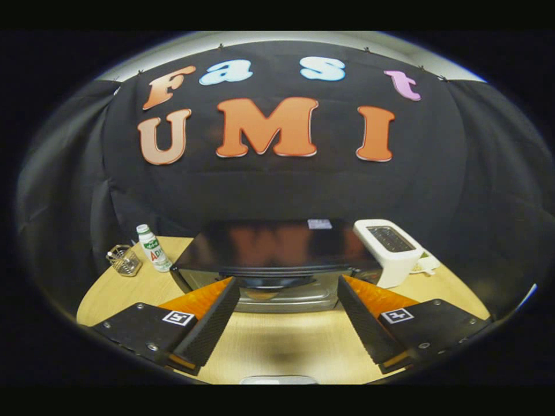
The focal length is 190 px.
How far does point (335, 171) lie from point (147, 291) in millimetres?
829

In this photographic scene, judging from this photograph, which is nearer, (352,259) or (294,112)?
(352,259)

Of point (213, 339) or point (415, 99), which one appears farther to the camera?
point (415, 99)

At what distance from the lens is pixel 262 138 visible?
708 mm

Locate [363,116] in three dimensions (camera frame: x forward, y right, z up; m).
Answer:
(0.643, 0.351, 0.445)

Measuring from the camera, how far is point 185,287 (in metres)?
0.28

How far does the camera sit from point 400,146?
66.8 centimetres

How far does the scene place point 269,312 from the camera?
356mm

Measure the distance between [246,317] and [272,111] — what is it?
0.78 meters

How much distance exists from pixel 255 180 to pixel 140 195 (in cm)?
67.1

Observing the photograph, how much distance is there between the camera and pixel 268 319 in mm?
335

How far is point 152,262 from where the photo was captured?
1.445 feet

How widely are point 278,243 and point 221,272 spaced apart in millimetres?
130

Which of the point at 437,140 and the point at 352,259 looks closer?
the point at 352,259

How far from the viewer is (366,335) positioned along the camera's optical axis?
75 mm

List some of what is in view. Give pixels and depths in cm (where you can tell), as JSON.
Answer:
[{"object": "small wire basket", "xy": [124, 260]}, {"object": "glass door", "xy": [284, 297]}, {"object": "wooden table", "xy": [284, 346], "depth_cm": 26.0}, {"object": "white pop-up toaster", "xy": [391, 248], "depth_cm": 36.1}, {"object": "black toaster oven", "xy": [272, 248], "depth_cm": 33.0}, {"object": "green label", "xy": [154, 248], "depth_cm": 44.8}]

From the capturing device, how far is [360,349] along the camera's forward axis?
0.23 meters

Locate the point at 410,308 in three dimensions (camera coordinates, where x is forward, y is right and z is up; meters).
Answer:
(0.069, 0.071, -0.062)
